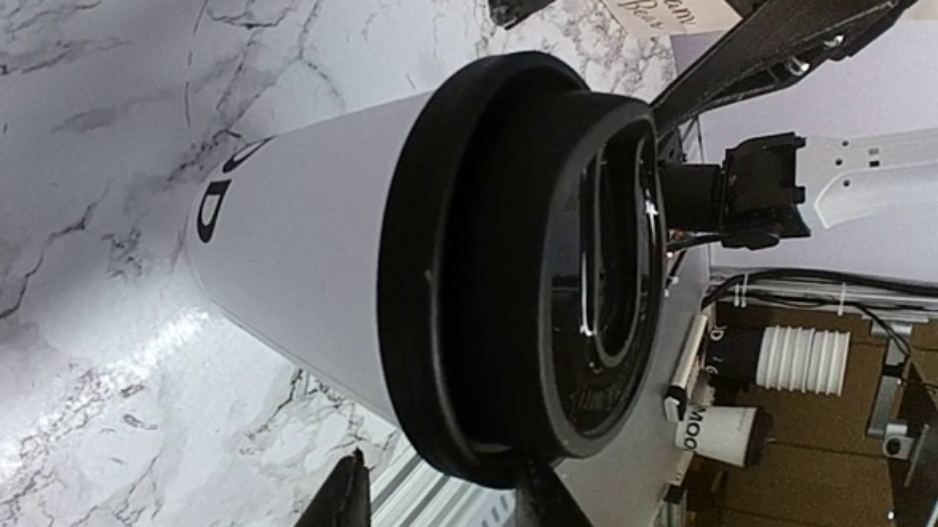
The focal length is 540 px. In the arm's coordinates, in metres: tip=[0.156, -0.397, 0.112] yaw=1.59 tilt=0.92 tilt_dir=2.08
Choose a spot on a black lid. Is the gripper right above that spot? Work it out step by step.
Black lid: pixel (520, 277)
Going straight down, the gripper lands at: (202, 355)
Gap right in the picture ≈ -0.004 m
Gap up in the picture ≈ 0.043 m
Picture right, in the arm's axes = (cos(yaw), sin(yaw)) = (cos(1.59), sin(1.59)) = (-0.019, 1.000)
Picture up, in the arm's axes = (-sin(yaw), cos(yaw)) = (-1.000, -0.019)
Move = gap right * picture right + gap up * picture up = -0.004 * (-0.019, 1.000) + 0.043 * (-1.000, -0.019) = (-0.043, -0.005) m
Goal = tip + move = (0.156, -0.397) + (-0.043, -0.005) = (0.113, -0.402) m
Length of the move = sqrt((-0.043)^2 + (-0.005)^2) = 0.043 m
Lined up (within 0.02 m)? 0.043 >= 0.02, so no
